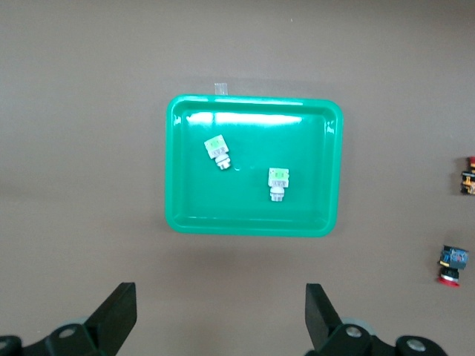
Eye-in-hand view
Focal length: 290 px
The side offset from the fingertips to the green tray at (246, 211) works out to 22 mm to the right.
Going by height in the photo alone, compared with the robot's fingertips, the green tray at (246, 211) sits higher.
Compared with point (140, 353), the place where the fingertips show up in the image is higher.
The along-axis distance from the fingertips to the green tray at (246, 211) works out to 416 mm.
